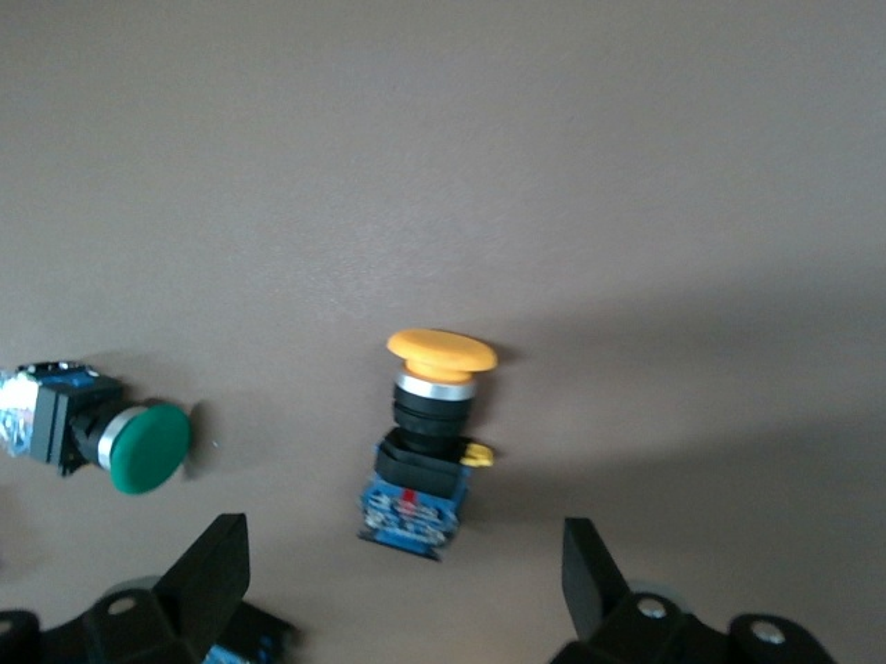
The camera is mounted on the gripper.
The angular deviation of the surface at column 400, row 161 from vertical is 90 degrees.
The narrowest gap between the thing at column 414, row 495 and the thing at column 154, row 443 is 91 mm.
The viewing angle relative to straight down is 13 degrees.
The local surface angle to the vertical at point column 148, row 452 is 10 degrees.
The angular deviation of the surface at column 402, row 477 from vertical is 83 degrees.
